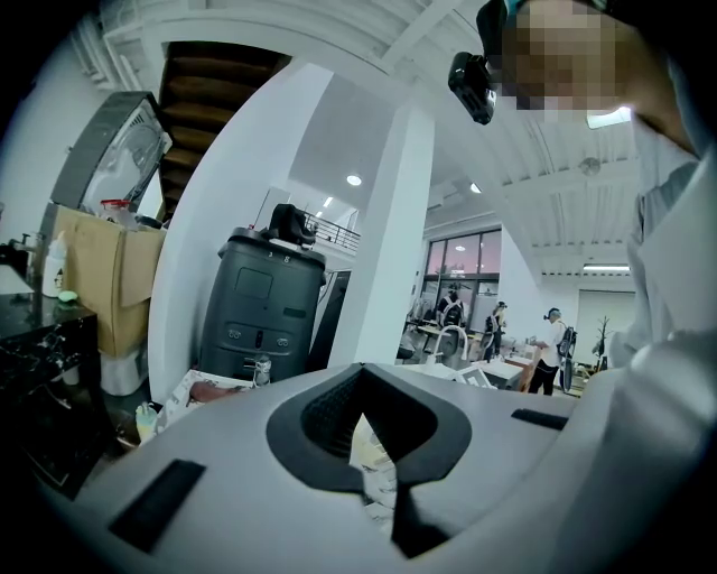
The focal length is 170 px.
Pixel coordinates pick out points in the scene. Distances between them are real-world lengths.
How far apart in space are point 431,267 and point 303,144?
262.43 inches

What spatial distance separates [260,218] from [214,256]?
3.631ft

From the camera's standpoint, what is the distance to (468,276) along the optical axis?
557.5cm

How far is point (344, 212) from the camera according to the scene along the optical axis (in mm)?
6374

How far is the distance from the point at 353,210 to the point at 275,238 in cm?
649.5

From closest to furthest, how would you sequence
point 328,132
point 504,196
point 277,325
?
point 277,325
point 504,196
point 328,132

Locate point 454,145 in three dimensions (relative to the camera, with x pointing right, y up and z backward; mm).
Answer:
(837, 1245, -1146)

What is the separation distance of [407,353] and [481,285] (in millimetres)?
5154

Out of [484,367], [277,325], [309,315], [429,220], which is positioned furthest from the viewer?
[429,220]

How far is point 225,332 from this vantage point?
0.636 metres

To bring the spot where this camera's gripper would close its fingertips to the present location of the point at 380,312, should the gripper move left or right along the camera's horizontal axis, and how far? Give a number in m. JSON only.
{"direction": "right", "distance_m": 0.068}

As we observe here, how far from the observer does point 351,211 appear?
21.321ft

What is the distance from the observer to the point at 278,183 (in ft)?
7.165

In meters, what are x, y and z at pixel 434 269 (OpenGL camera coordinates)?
(3.185, 0.611, -7.001)

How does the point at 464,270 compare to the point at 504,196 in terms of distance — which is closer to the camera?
the point at 504,196

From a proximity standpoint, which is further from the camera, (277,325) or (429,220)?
(429,220)

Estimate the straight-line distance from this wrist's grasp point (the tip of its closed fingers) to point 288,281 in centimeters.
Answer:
76.9

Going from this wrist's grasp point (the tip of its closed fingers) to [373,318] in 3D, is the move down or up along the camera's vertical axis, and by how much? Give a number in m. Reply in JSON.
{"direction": "down", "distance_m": 0.083}

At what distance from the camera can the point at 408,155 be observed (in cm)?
71.8

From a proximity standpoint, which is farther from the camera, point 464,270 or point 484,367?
point 464,270

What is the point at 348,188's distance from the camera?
18.590 feet

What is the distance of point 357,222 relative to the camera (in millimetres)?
6118

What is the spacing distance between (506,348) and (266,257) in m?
3.812

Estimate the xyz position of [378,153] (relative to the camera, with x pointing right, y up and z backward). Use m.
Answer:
(0.477, 3.659, -4.021)

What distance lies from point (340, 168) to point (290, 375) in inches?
229.08

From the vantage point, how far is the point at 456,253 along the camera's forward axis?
20.302 ft

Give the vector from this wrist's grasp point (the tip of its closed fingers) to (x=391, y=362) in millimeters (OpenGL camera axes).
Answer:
(126, -294, -583)
